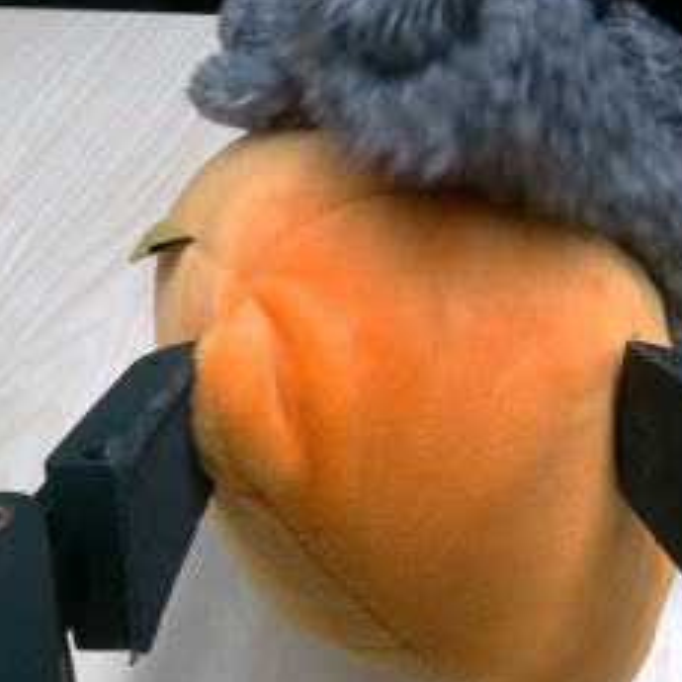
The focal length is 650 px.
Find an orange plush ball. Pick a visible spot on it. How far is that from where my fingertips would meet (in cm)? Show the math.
Where the fingertips would meet: pixel (413, 383), depth: about 11.4 cm
Orange plush ball: pixel (407, 318), depth: about 8.8 cm
Forward = object depth - fingertip depth = 8.8 - 11.4 = -2.6 cm
Right of the fingertips: about -0.3 cm
Down from the fingertips: about -1.1 cm
Straight-line distance = sqrt(forward^2 + right^2 + down^2) = sqrt((-2.6)^2 + (-0.3)^2 + (-1.1)^2) = 2.8 cm
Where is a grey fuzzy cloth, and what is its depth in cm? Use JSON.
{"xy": [523, 96], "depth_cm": 8.3}
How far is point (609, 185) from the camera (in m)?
0.10
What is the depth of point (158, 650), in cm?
16.9
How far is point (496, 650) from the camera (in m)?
0.10
